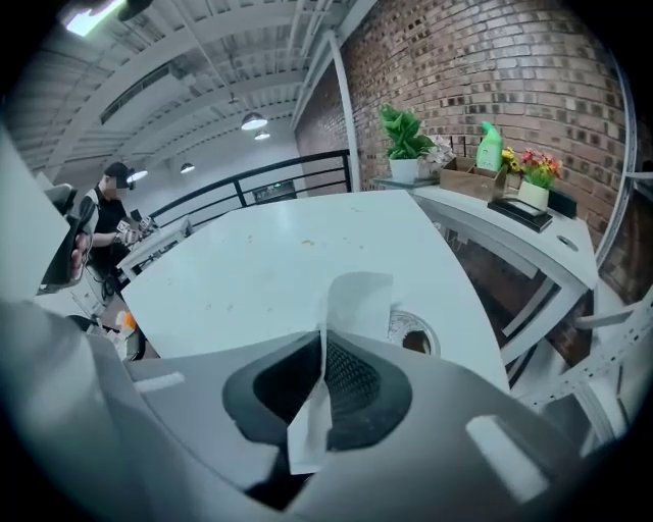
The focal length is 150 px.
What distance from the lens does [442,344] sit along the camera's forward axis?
0.09 m

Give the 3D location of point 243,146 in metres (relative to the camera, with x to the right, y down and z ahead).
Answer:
(-2.877, -3.874, 4.528)

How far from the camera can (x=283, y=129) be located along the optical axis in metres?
4.87

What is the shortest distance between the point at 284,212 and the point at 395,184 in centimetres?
42.3

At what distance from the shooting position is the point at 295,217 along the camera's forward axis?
1.293 ft

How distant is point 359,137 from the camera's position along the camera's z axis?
5.075 feet

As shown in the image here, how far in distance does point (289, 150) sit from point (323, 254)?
262.83 inches

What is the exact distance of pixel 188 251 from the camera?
372 millimetres

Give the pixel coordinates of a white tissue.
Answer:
(359, 300)

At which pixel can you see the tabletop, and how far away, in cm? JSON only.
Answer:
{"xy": [256, 265], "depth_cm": 23.5}

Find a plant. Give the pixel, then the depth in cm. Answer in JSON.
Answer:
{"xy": [405, 132], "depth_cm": 38.2}

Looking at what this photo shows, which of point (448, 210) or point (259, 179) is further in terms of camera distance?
point (259, 179)

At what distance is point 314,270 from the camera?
7.80 inches

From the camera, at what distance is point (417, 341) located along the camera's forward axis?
3.95 inches

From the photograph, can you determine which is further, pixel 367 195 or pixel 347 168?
pixel 347 168

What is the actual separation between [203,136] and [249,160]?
1.84 meters

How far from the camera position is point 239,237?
0.36 metres

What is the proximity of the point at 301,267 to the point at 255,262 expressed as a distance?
89mm

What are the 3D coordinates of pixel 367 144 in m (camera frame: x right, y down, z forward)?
(0.503, -1.217, 1.467)

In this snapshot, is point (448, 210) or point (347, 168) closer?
point (448, 210)

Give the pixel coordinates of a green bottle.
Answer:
[490, 147]
